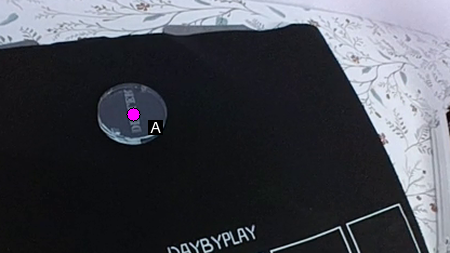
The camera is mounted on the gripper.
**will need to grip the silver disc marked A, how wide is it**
About 2.3 in across.

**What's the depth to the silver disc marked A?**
About 12.0 in from the camera.

